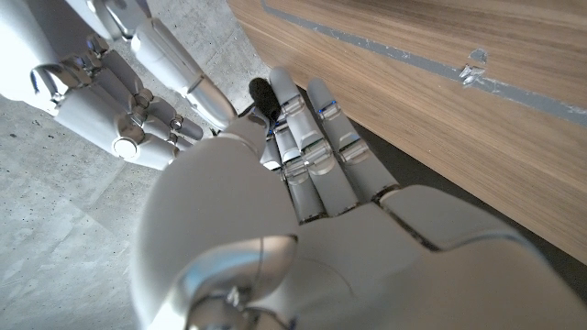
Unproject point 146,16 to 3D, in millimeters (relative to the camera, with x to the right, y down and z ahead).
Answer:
(-65, -65, 93)

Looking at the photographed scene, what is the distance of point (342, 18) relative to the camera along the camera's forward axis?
312mm

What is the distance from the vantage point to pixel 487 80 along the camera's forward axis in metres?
0.223

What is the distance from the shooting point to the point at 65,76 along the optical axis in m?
0.120

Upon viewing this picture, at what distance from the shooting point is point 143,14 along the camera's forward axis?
92 millimetres

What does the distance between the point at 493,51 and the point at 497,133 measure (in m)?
0.114

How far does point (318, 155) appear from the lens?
11.2 cm

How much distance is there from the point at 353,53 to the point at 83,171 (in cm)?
78.3

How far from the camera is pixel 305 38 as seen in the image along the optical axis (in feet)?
1.410

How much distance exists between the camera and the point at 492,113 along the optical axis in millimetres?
248

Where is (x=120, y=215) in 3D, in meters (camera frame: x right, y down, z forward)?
(-0.621, 0.154, 0.752)

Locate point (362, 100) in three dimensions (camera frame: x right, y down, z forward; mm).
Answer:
(162, -141, 448)

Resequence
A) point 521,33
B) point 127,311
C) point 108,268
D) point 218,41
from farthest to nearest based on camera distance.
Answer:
point 127,311 > point 108,268 > point 218,41 > point 521,33

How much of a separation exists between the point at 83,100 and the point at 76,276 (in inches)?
40.10

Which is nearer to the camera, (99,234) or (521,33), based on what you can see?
(521,33)

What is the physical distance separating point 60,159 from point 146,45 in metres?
0.719

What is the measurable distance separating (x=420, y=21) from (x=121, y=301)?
1.435 metres

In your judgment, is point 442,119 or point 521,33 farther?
point 442,119

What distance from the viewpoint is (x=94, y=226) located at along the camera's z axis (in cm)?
71.2

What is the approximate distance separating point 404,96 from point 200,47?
0.589 metres

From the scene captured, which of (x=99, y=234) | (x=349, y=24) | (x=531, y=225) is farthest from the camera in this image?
(x=99, y=234)

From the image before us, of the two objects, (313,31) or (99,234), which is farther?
(99,234)

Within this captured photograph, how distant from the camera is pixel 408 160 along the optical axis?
48.2cm
